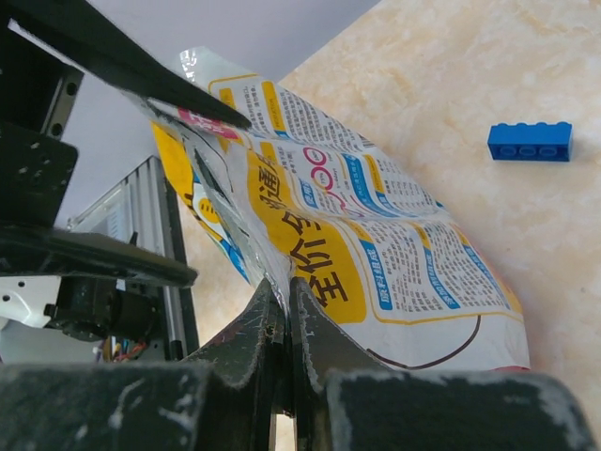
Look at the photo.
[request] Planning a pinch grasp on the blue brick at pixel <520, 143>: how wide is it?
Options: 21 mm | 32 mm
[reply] 32 mm
